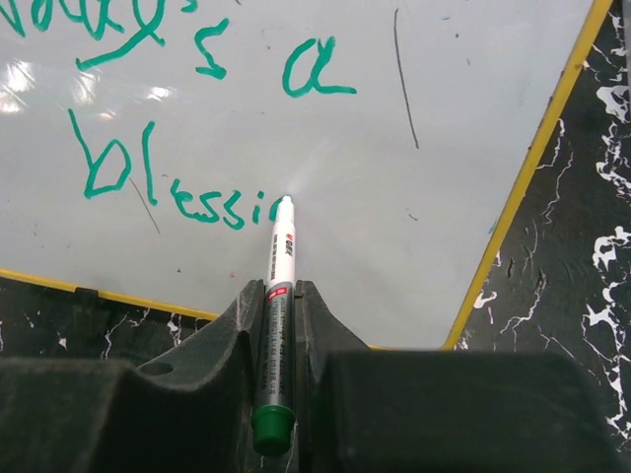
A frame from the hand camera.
The 3D distance between the surface at (95, 171) and the surface at (525, 104) comes to 20.1 cm.
From the look of it, the surface at (331, 39) is 16.7 cm from the camera.
From the look of it, the surface at (101, 273) is 25.0 cm from the camera.
The surface at (525, 104) is at a depth of 17.0 cm.
As the crow flies, the surface at (195, 81) to the surface at (384, 315) is 15.2 cm.
From the lens, the surface at (95, 171) is about 21.4 cm away.
